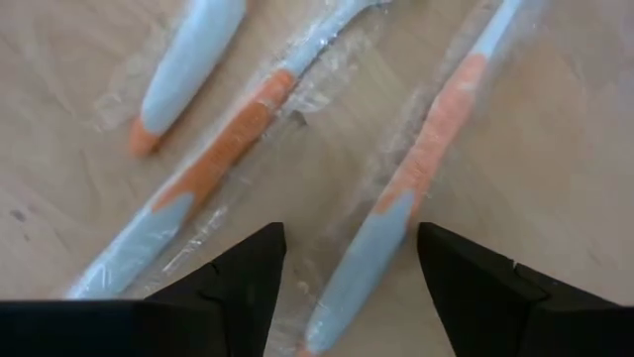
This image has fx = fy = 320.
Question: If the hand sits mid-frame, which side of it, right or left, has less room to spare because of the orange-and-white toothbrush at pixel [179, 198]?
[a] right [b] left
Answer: [b]

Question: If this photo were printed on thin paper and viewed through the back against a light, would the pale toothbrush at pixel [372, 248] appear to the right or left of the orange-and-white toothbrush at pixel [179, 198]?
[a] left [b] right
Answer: [a]

